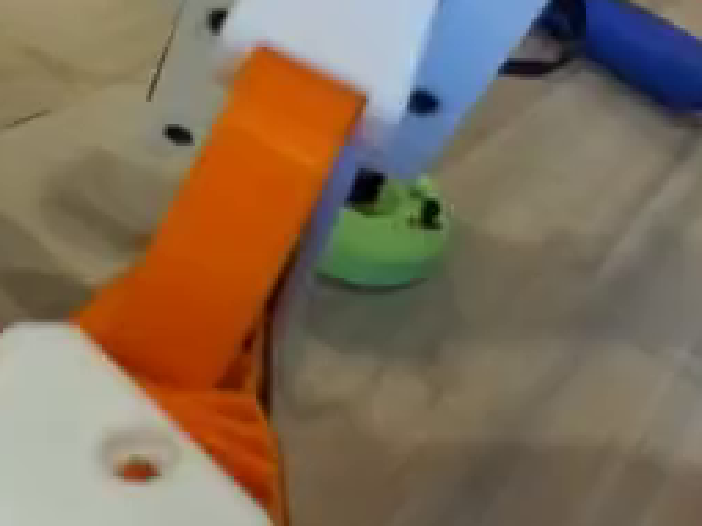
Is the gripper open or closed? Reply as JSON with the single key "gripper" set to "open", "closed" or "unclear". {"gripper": "unclear"}
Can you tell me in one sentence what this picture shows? A blurry close-up of orange and white gripper parts over a beige-brown surface, with a round green object partly hidden behind them and a blue cylindrical object in the top right corner.
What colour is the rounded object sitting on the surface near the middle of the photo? Light green with dark marks
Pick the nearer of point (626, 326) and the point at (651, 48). Should be point (626, 326).
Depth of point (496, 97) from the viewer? 59.8 cm or so.
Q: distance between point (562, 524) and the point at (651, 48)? roughly 38.0 cm
